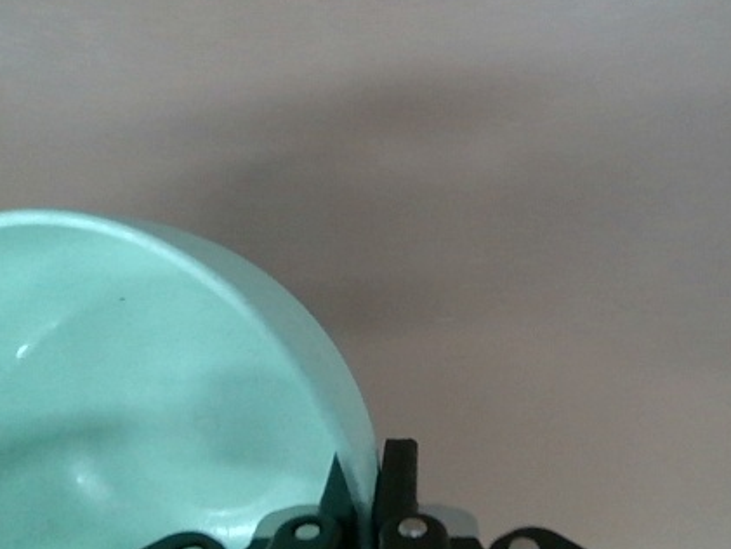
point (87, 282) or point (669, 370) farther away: point (669, 370)
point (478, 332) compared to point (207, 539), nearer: point (207, 539)
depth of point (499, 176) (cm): 31
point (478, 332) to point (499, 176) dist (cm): 8
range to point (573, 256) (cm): 32
